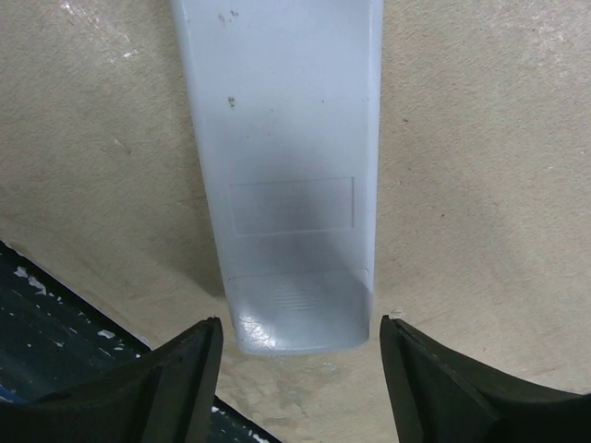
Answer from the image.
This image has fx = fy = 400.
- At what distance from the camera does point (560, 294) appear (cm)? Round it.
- 17 centimetres.
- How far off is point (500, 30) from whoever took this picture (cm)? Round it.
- 11 centimetres.
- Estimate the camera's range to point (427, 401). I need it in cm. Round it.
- 10 centimetres.
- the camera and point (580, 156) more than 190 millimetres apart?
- No.
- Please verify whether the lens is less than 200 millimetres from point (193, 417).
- Yes.
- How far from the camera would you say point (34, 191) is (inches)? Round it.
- 5 inches.
